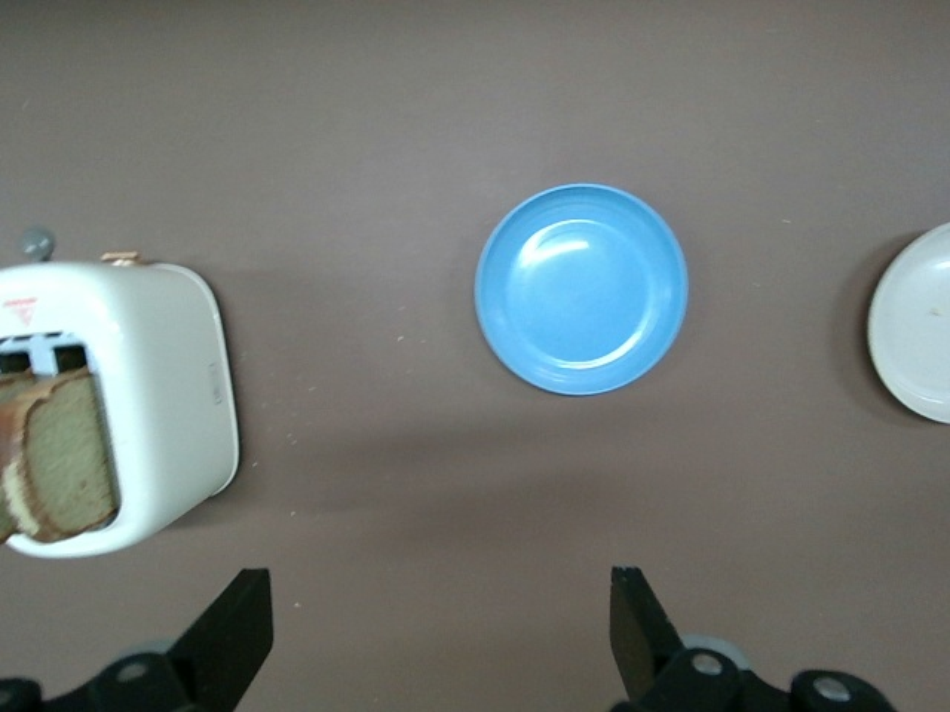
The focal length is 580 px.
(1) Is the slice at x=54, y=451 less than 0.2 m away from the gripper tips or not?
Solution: No.
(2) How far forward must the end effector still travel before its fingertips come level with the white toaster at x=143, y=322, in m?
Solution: 0.287
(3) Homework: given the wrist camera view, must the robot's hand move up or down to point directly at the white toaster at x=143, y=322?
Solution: up
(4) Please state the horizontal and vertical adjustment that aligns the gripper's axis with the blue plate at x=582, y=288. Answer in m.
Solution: 0.109 right, 0.099 up
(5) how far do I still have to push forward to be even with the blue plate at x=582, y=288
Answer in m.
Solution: 0.406
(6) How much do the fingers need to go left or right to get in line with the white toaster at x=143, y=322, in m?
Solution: 0.253 left
